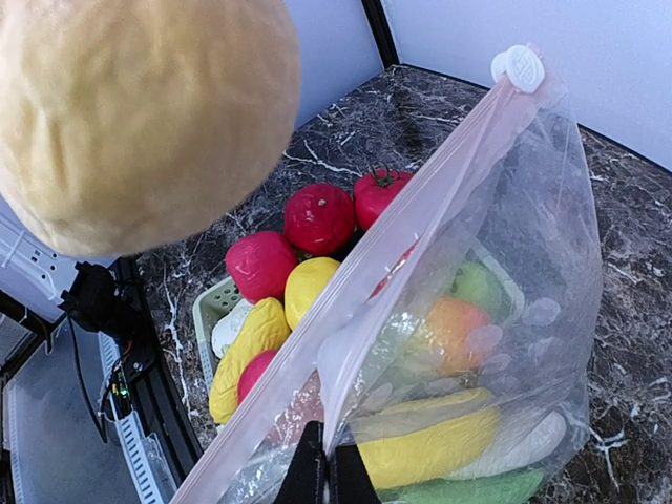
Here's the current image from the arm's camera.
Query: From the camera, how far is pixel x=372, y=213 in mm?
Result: 328
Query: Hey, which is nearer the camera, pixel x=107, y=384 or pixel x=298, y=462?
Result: pixel x=298, y=462
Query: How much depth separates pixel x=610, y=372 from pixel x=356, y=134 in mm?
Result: 350
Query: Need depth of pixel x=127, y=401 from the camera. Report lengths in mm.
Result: 449
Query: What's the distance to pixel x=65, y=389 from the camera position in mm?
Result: 512
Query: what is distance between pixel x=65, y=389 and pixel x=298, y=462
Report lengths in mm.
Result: 682
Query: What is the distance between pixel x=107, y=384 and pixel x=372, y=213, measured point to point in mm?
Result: 492
